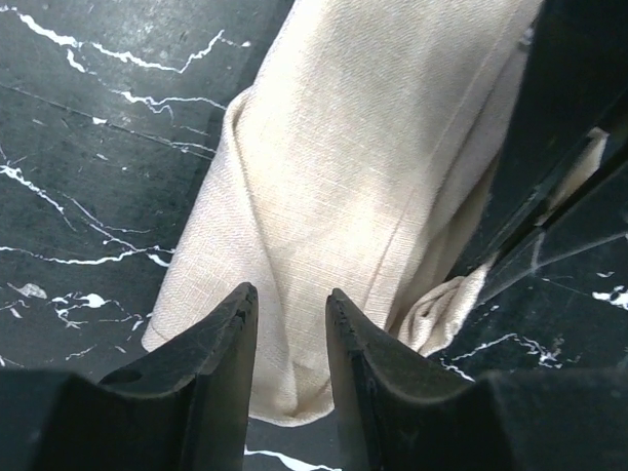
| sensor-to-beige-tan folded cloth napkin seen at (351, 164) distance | 17 cm |
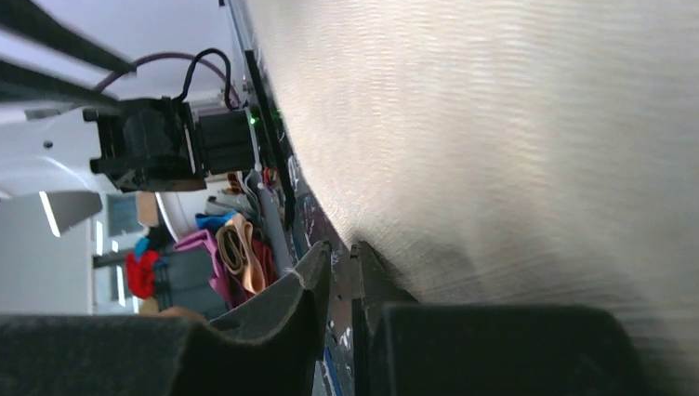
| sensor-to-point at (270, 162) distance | 41 cm |
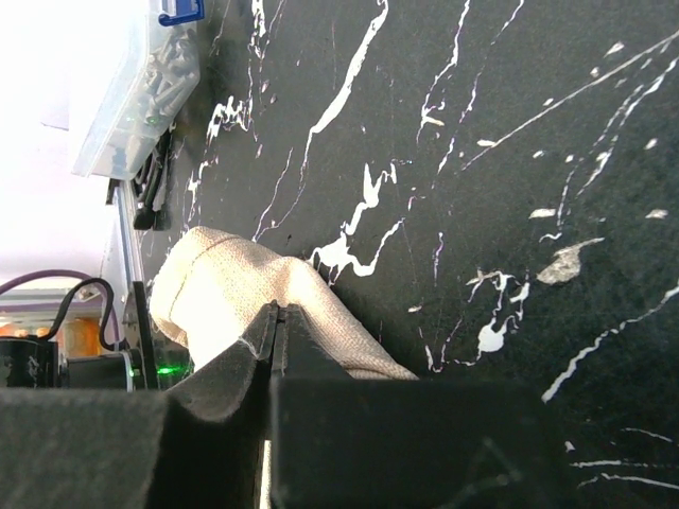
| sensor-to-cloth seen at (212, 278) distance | 16 cm |
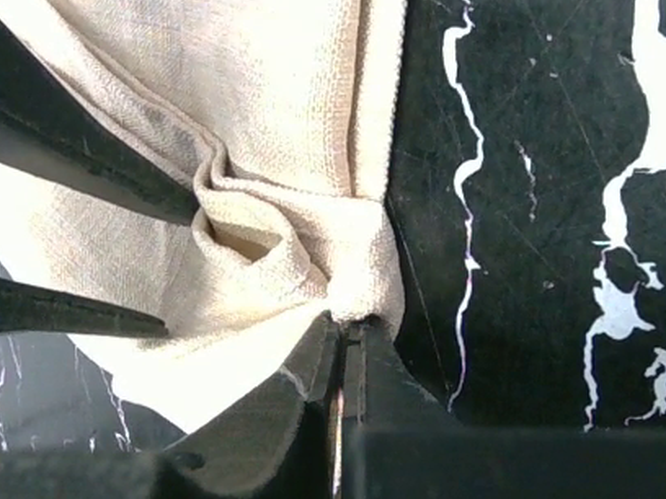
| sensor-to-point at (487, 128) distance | 12 cm |
